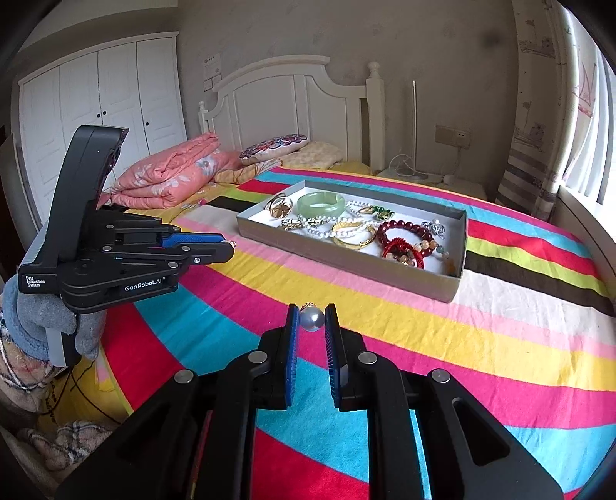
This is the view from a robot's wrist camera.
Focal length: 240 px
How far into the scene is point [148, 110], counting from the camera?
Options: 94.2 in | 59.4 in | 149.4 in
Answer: 59.4 in
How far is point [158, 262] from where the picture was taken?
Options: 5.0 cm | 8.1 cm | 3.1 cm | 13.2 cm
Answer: 13.2 cm
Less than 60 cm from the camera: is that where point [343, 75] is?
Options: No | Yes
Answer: No
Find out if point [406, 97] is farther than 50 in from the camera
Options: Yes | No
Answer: No
